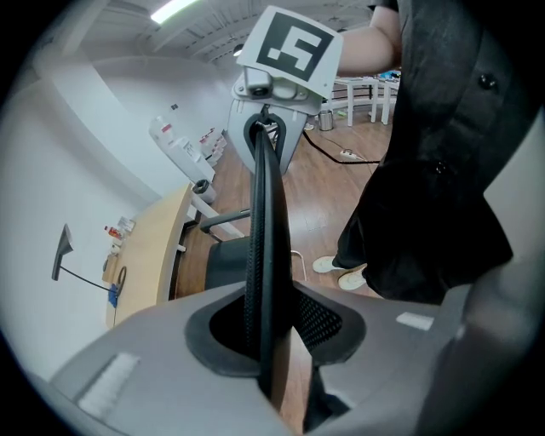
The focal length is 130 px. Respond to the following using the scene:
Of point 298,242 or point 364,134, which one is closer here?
point 298,242

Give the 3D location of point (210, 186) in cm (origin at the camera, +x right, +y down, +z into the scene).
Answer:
(-88.4, -42.9, 172.6)

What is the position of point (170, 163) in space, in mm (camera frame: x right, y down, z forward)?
(-1343, -700, 1369)

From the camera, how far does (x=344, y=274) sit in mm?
840

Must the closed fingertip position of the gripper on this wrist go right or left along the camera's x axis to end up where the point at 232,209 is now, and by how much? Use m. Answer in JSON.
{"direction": "left", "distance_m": 0.511}

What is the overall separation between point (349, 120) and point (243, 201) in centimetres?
222.4

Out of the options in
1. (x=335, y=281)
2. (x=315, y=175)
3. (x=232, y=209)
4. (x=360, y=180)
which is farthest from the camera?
(x=232, y=209)

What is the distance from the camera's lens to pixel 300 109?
117mm

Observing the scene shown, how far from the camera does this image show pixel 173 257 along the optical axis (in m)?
0.498

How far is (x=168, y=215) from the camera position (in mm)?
595

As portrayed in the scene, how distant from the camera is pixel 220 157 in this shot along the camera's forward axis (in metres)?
2.613

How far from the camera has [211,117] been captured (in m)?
2.998

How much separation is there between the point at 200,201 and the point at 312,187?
108.4cm

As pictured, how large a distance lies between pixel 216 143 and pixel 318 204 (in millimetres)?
2741

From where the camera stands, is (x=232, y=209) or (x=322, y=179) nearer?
(x=322, y=179)

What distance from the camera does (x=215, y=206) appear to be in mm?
1726

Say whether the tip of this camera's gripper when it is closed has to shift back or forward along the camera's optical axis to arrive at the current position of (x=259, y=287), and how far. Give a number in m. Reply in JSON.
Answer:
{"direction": "back", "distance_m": 0.043}

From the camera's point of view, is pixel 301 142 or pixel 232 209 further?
pixel 301 142

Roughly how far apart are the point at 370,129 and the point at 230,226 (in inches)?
101.61

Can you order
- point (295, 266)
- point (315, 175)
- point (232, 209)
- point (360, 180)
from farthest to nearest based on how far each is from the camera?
point (232, 209), point (315, 175), point (360, 180), point (295, 266)

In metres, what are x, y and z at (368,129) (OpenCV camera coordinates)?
(1.590, -1.431, 1.565)

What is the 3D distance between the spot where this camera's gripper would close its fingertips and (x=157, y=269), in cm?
60.8

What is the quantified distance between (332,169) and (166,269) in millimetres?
1694

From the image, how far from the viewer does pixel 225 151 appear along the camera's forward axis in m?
2.731

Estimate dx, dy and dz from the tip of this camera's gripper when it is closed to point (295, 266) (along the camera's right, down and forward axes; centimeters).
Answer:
(18.2, 36.1, 88.5)

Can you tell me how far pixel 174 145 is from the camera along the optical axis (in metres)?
1.443

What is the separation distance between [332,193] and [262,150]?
4.137ft
